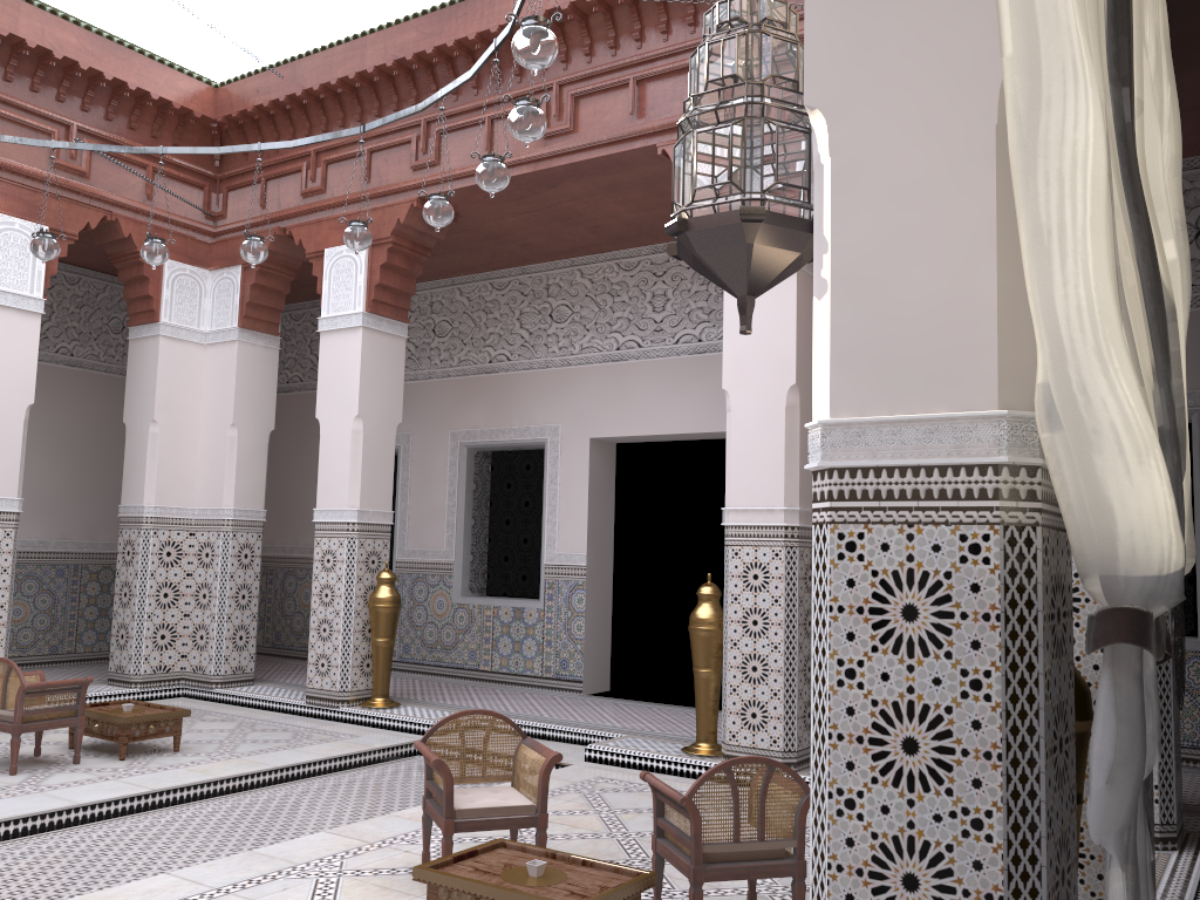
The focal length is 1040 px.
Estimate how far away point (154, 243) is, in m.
3.009
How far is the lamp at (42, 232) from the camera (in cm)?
303.3
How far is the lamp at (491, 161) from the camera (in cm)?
235.5
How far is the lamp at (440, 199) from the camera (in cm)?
261.8
